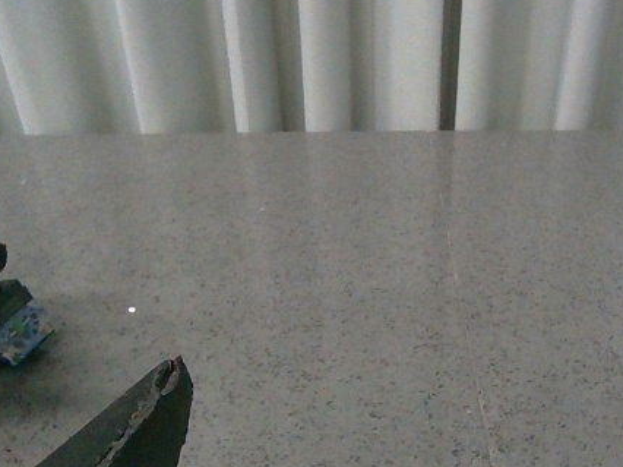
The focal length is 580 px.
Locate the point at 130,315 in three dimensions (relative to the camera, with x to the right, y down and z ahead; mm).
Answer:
(-118, 54, 391)

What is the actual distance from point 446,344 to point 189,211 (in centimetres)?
26.9

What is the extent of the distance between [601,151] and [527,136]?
3.21 inches

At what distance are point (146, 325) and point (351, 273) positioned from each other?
14.3 cm

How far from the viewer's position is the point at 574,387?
0.31 metres

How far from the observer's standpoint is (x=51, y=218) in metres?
0.52

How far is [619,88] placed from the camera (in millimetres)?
671

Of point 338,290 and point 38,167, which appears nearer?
point 338,290

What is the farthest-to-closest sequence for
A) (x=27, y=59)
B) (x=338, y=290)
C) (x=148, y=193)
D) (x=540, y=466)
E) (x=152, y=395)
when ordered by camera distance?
(x=27, y=59)
(x=148, y=193)
(x=338, y=290)
(x=540, y=466)
(x=152, y=395)

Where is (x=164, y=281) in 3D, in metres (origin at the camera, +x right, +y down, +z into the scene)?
(-0.104, 0.034, 0.424)

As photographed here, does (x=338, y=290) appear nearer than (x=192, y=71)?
Yes

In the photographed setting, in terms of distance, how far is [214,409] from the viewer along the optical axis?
0.31 m

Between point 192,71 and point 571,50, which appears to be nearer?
point 571,50

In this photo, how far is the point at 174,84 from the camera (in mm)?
695

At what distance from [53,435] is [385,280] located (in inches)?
8.76

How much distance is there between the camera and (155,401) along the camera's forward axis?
87 mm

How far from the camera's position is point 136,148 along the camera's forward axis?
65.6 centimetres

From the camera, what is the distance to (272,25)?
0.66 metres

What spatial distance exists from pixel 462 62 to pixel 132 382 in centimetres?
50.1

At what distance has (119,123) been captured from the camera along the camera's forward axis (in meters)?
0.75

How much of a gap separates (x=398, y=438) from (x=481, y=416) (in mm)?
46

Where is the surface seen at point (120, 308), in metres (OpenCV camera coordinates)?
(-0.127, 0.050, 0.400)

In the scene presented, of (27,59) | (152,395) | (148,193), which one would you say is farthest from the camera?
(27,59)
